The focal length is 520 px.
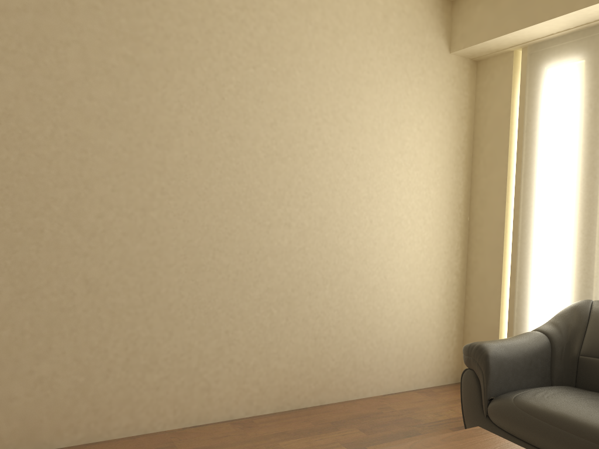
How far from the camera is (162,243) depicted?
298 cm

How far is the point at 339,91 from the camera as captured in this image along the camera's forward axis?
139 inches

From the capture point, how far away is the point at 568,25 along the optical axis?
336 centimetres

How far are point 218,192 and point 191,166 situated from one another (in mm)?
225

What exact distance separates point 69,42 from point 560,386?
10.4ft

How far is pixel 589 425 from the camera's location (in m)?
2.24

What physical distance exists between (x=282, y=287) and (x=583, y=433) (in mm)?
1821

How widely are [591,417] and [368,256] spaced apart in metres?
1.74

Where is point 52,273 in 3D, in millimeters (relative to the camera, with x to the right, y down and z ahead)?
(-1289, 258, 2706)

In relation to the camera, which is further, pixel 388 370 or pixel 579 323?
pixel 388 370

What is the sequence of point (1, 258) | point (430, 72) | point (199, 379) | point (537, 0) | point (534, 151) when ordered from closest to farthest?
point (1, 258) → point (199, 379) → point (537, 0) → point (534, 151) → point (430, 72)

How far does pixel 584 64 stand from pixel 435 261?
5.51ft

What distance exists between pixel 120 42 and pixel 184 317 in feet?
5.19

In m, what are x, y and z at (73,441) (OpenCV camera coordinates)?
(-1.21, 1.16, 2.78)

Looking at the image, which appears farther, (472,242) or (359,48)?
(472,242)

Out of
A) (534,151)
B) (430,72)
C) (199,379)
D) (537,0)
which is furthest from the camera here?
(430,72)

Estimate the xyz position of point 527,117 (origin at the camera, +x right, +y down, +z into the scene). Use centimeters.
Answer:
(164, -77, 373)

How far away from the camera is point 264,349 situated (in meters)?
3.33

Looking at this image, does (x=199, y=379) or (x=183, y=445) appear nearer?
(x=183, y=445)

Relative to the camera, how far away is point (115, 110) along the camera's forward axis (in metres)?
2.83

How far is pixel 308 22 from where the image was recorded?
11.2ft

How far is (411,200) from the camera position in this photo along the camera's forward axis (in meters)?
3.89

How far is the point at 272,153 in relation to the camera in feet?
10.8
